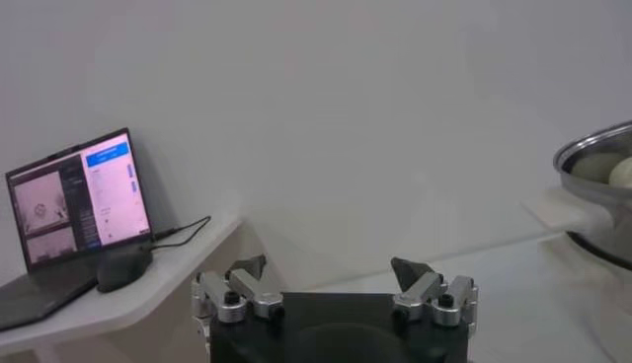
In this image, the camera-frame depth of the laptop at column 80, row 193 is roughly 705 mm.
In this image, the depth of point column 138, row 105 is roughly 676 mm.
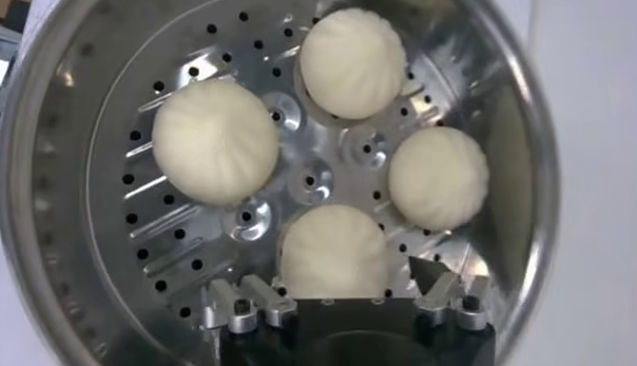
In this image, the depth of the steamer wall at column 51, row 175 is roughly 174 mm.
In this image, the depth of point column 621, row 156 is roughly 355 mm.
